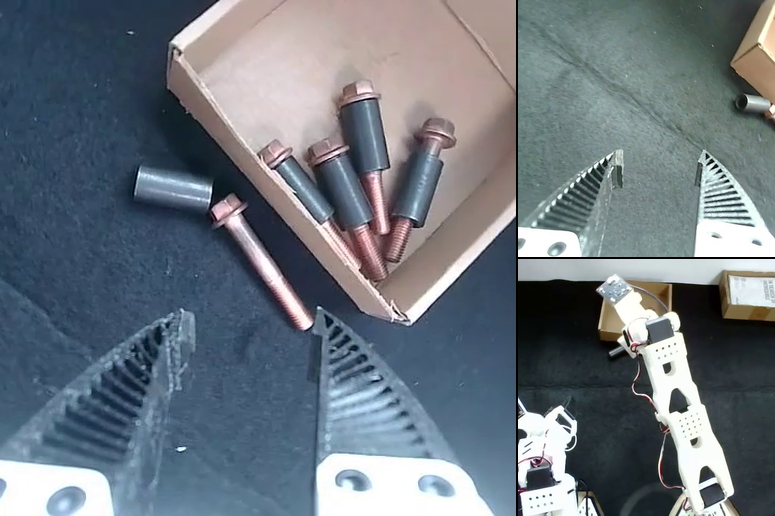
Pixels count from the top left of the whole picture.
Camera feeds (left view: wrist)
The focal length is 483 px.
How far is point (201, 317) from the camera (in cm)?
23.5
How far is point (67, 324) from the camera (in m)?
0.224
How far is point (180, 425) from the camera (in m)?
0.231
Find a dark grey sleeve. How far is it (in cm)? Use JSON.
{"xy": [171, 189], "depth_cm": 22.0}
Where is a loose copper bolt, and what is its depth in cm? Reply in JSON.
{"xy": [261, 263], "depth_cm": 23.3}
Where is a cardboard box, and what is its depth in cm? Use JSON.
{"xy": [391, 48], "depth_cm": 25.2}
